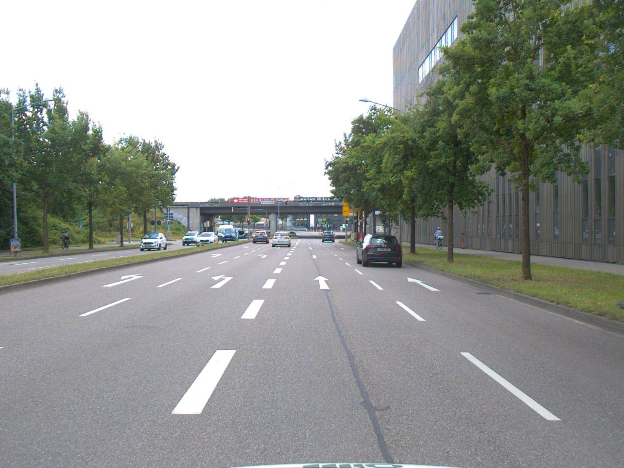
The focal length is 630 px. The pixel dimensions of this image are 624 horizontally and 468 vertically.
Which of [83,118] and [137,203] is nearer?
[83,118]

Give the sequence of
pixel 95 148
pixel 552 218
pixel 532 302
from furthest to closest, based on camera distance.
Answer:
pixel 95 148 > pixel 552 218 > pixel 532 302

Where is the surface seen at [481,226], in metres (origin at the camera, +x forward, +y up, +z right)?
(47.40, 0.57, 12.76)

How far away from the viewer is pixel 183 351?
7.89 meters

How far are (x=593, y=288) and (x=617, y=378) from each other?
9.47 m

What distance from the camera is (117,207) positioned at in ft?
202

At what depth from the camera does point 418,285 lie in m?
18.4

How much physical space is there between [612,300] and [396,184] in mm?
25003

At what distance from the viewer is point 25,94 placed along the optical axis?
44.5 metres

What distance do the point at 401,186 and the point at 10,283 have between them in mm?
25578

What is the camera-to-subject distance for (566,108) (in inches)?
581

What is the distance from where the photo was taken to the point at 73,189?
4930 cm

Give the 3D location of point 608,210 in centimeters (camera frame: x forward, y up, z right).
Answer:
(2757, 99, 1306)

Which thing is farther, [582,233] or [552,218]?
[552,218]

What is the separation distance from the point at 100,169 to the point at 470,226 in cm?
3201

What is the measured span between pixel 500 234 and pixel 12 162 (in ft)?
104

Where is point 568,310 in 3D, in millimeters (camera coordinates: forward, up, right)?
(12177, -1418, 4986)

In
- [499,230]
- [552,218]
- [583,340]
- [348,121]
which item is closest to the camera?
[583,340]

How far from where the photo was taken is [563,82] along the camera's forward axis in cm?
1629

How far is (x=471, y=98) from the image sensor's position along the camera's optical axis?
20.3 m

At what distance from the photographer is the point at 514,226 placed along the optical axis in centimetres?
3982

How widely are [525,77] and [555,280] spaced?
210 inches

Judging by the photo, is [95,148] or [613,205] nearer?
[613,205]
